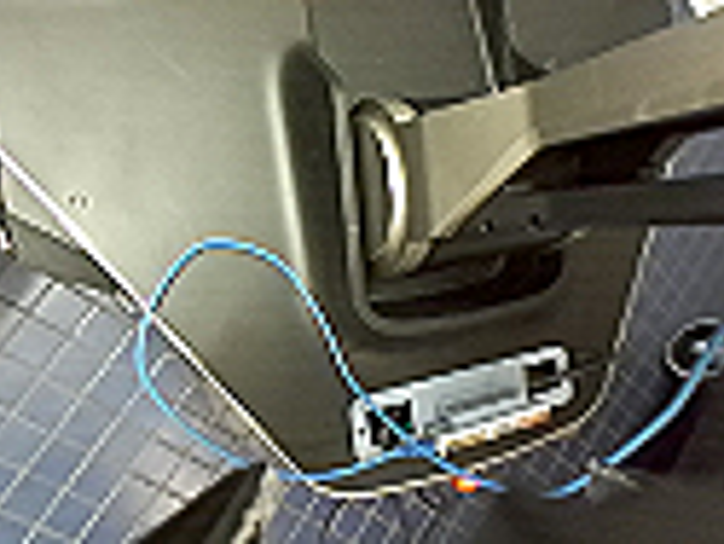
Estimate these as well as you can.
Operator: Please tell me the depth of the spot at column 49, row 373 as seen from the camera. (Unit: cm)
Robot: Roughly 59.9 cm from the viewpoint.
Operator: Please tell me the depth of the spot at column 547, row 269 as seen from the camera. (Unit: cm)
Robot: Roughly 47.0 cm from the viewpoint.
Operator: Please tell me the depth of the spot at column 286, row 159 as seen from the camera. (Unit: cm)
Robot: Roughly 37.9 cm from the viewpoint.
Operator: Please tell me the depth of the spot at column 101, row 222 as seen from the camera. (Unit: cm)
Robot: Roughly 32.9 cm from the viewpoint.
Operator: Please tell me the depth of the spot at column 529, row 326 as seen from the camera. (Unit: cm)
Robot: Roughly 47.4 cm from the viewpoint.
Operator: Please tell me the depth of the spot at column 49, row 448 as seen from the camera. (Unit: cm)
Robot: Roughly 60.4 cm from the viewpoint.
